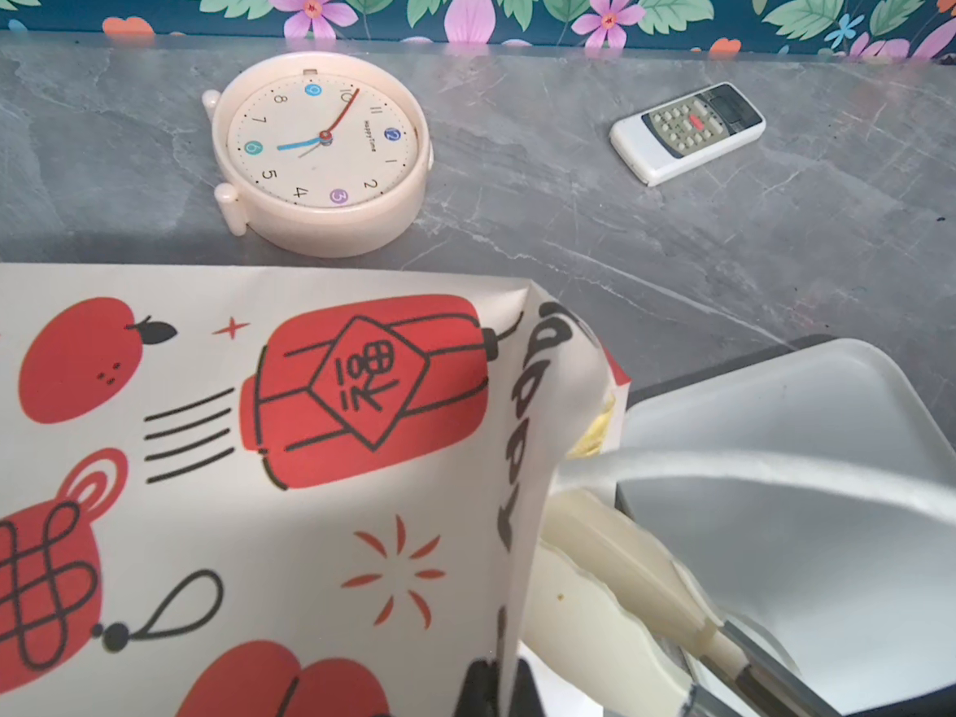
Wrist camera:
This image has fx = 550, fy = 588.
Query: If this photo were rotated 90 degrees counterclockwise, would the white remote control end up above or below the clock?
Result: Above
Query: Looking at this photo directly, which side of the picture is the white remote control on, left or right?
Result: Right
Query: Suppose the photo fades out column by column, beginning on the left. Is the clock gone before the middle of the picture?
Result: Yes
